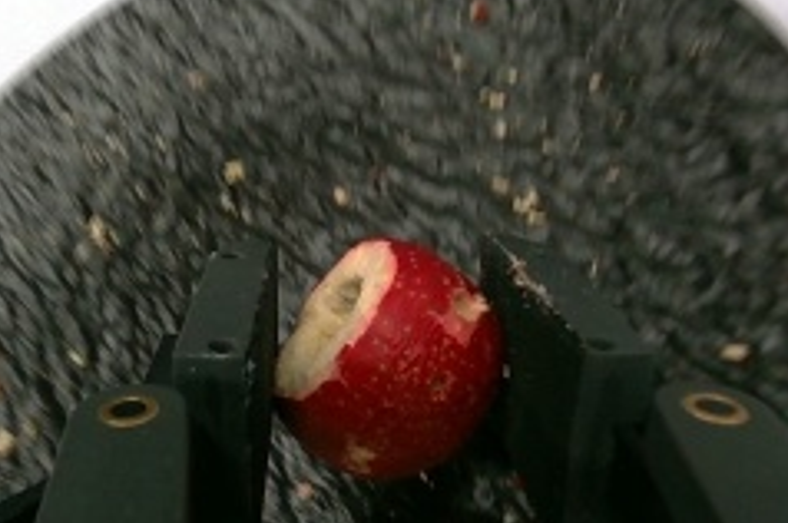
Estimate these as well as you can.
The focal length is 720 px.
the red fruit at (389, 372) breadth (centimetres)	2.6
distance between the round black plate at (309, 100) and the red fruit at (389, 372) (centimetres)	9.7
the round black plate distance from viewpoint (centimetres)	16.7
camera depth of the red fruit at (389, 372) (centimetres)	8.5
